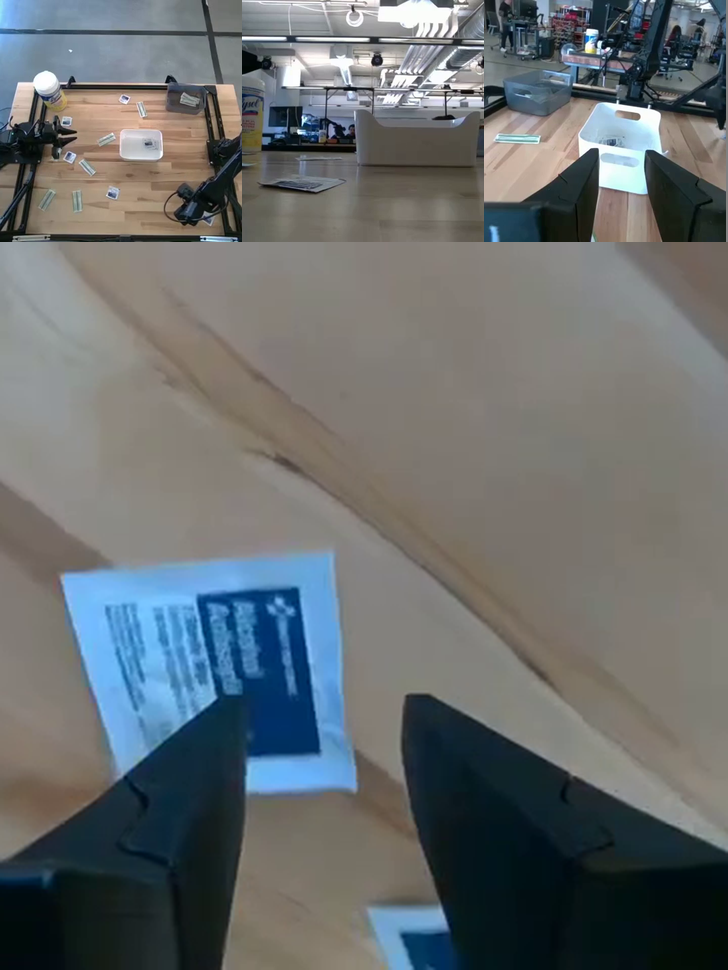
From the viewpoint of this photo, point (465,936) is 8.5 centimeters away.
The vector from point (699,514) to the square packet at (210,665) has a length of 8.7 centimeters.
The camera is separated from point (114,839) by 5.9 centimeters.
A string stretched from point (536,295) to point (388,620) would measure 5.6 centimeters.
The camera sees point (388,620) at a depth of 12.2 centimeters.
Of the pair point (536,295) and the square packet at (210,665), the one farther out is the square packet at (210,665).
